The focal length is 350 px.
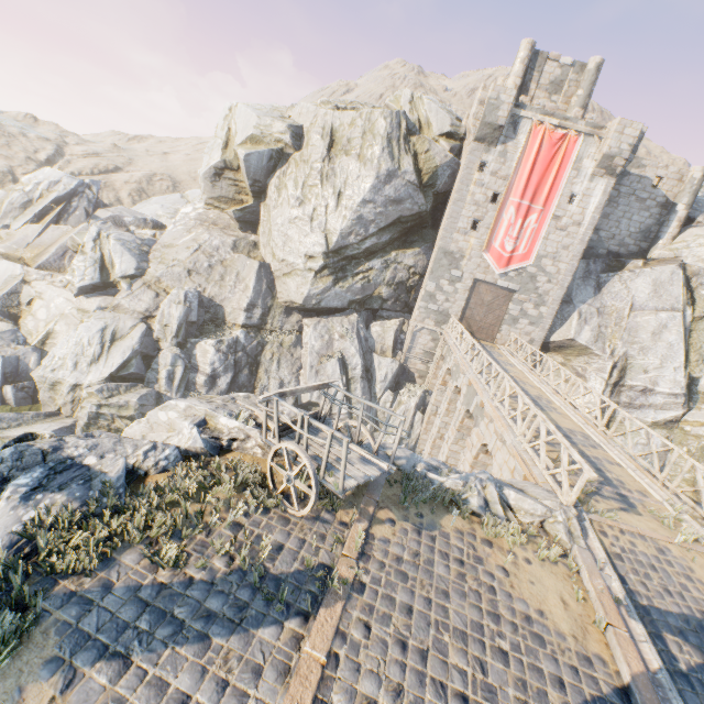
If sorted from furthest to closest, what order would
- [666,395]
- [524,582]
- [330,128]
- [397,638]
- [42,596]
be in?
[330,128] → [666,395] → [524,582] → [397,638] → [42,596]

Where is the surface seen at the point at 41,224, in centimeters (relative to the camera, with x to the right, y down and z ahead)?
(-2298, -940, 2603)

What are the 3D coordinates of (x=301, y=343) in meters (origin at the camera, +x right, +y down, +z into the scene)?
(-3.65, -0.60, 25.67)

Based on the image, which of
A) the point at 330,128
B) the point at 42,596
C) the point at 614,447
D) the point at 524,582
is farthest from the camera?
the point at 330,128

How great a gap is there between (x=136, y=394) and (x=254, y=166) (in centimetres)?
1790

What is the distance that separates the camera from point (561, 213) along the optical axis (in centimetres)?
2239

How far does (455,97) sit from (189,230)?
7941 cm

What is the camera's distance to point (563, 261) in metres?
23.1

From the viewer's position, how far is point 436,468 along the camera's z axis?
8.09 m

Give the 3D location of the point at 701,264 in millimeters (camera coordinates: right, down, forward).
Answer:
(23022, -5765, 23203)

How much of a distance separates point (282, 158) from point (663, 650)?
30108 mm

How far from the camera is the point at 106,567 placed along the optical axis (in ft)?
14.2

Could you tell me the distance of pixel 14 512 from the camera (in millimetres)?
4473

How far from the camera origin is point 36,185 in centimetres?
2738

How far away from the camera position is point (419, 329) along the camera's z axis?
25.4m

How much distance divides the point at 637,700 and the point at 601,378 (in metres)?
22.9

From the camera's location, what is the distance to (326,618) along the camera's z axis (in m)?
4.38

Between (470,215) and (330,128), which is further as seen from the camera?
(330,128)

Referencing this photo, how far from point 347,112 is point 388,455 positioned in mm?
25424

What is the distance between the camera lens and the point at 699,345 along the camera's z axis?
22062mm

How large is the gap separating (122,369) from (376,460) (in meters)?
20.0

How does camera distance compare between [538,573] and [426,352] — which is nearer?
[538,573]

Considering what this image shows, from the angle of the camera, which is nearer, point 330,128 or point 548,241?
point 548,241
